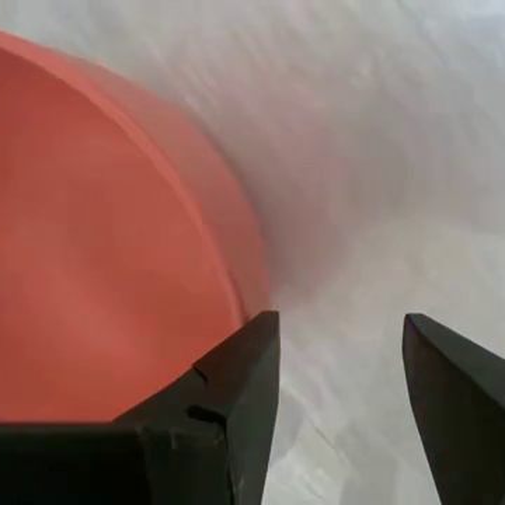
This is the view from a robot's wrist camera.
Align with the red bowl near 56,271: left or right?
Left.

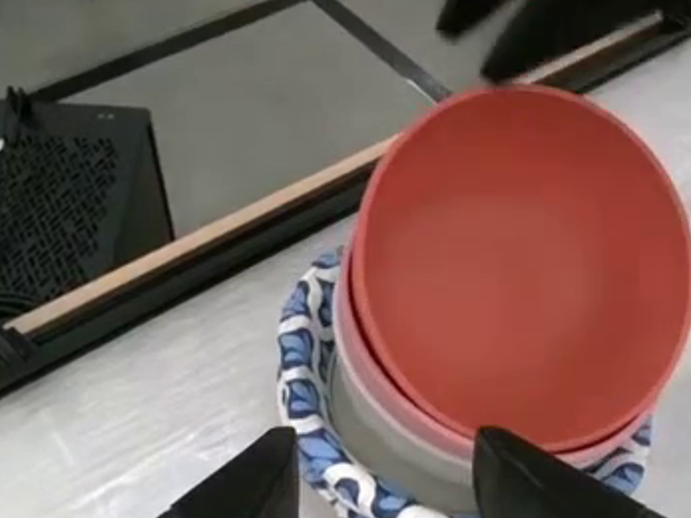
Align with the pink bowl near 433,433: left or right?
Right.

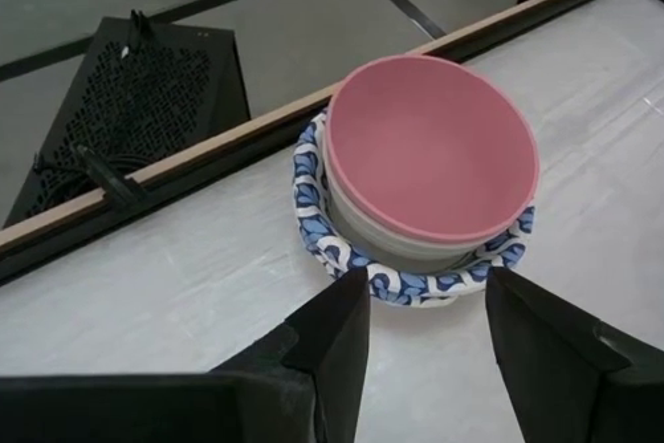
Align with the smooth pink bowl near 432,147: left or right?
Right.

